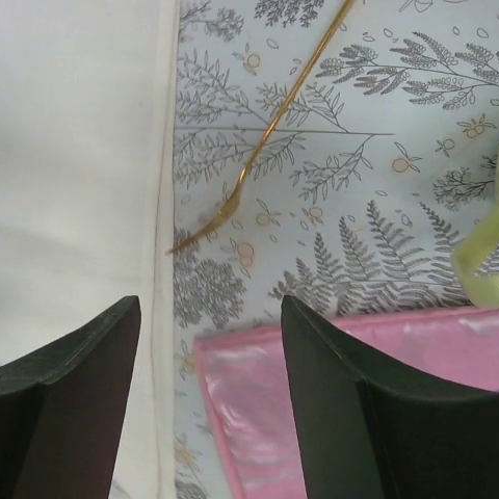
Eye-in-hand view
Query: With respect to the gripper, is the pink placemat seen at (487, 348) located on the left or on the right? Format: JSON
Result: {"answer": "right"}
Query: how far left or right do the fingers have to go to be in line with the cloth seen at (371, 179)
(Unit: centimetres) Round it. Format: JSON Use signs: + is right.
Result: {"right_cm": 10}
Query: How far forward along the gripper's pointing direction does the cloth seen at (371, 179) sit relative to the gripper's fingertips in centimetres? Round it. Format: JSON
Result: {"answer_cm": 11}
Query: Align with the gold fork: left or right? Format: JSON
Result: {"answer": "right"}
